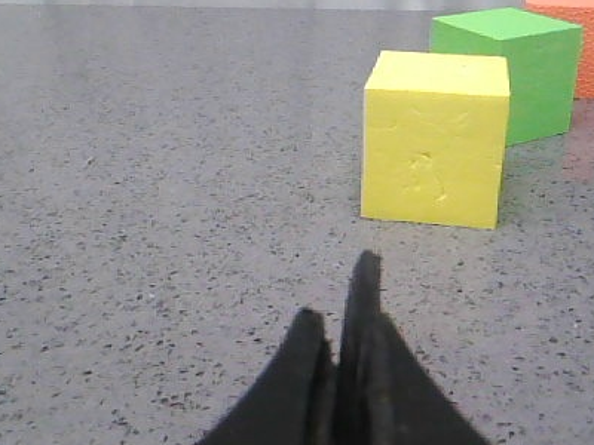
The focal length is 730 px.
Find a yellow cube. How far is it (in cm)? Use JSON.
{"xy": [435, 106], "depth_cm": 30.0}
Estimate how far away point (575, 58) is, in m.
0.409
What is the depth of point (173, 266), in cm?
29.0
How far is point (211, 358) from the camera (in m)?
0.239
